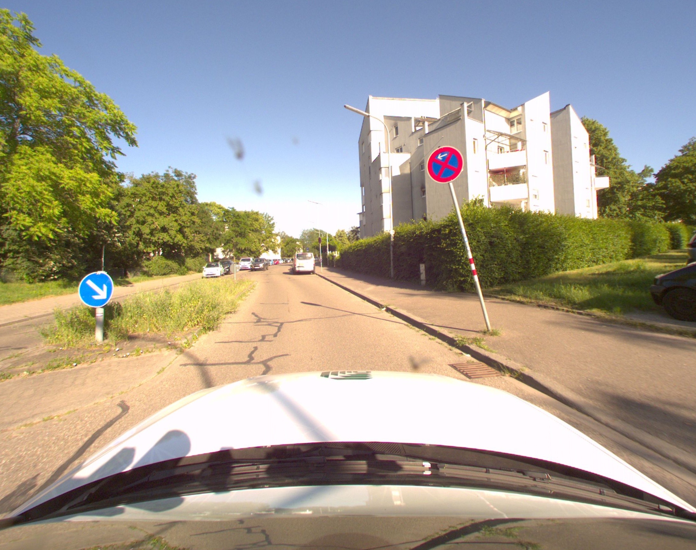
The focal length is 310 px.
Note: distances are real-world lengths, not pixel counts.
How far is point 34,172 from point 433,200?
85.8ft

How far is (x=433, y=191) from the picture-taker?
2764 centimetres

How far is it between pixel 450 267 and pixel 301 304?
5.12 meters

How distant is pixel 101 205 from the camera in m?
14.9

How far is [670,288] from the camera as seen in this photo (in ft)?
18.1

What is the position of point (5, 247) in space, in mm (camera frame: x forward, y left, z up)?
(15310, 17428, 1382)

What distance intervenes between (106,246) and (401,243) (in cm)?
2083

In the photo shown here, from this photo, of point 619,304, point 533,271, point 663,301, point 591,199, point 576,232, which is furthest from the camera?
point 591,199

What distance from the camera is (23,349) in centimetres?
593

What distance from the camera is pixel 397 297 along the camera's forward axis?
10045 millimetres

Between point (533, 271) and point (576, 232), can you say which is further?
point (576, 232)

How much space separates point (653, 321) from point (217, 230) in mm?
39452

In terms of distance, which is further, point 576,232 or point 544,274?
point 576,232

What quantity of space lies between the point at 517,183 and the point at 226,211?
5656 centimetres

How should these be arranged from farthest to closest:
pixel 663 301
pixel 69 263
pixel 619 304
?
pixel 69 263, pixel 619 304, pixel 663 301

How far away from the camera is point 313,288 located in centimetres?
1480

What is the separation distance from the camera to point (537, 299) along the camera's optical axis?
7.60 m

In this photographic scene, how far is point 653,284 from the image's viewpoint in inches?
225

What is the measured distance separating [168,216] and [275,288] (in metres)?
22.1

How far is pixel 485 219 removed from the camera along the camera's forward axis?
10.2m

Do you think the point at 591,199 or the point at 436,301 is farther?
the point at 591,199

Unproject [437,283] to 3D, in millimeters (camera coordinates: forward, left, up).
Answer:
(11742, -3345, -308)

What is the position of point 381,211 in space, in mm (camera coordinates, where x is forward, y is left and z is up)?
(33387, -3653, 6901)
